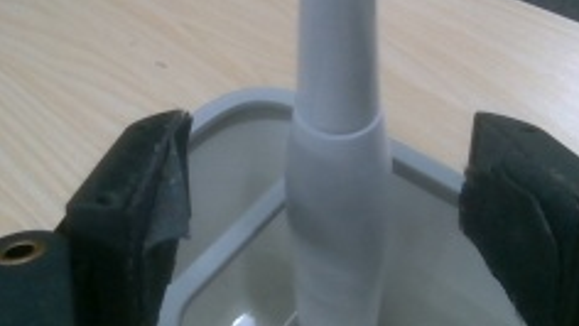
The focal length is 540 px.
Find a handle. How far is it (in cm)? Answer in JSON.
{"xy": [337, 123], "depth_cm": 9.5}
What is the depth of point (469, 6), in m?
0.373
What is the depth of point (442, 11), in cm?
37.0
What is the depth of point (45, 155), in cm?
29.6
